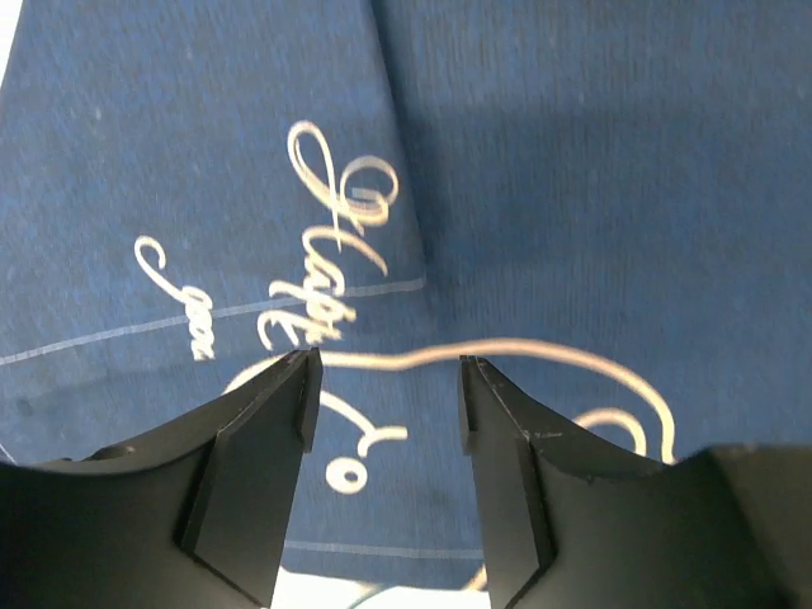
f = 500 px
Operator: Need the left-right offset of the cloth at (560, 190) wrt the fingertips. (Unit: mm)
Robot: right 56
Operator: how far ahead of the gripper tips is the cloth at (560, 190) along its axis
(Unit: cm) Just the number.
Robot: 5.3
